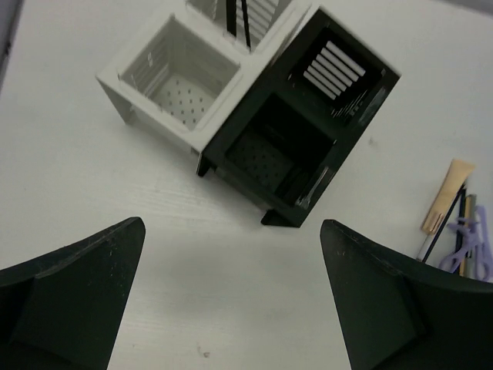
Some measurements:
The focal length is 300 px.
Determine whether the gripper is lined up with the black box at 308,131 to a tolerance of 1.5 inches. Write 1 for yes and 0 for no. 0
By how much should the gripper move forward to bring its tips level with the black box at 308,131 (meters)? 0.147
